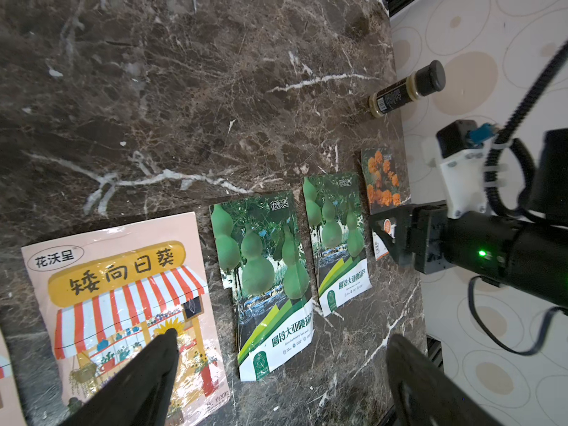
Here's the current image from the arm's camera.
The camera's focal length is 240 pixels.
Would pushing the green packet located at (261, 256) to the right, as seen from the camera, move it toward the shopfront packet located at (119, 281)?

no

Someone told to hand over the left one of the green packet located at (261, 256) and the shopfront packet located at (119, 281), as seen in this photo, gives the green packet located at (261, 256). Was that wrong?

yes

